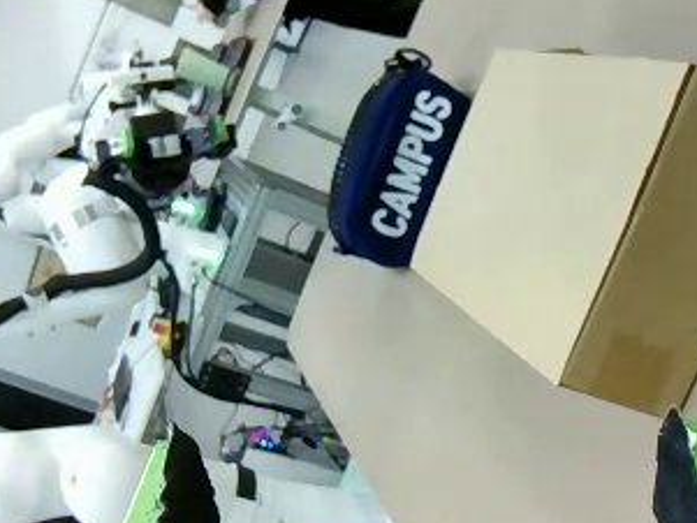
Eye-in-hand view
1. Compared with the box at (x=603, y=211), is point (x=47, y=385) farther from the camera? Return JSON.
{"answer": true}
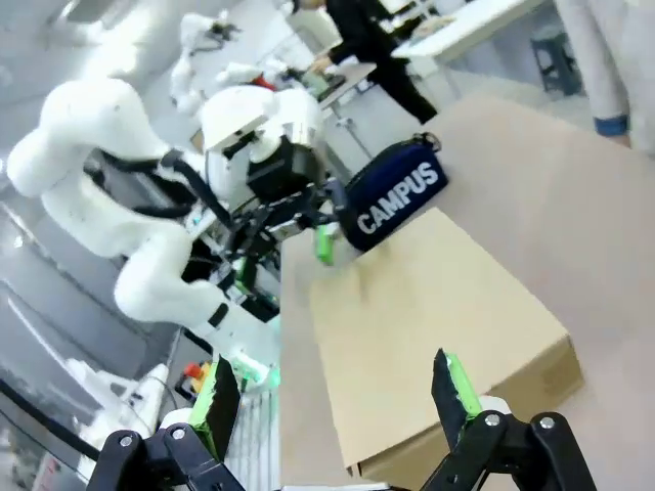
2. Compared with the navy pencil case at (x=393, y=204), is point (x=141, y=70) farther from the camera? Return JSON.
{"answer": true}
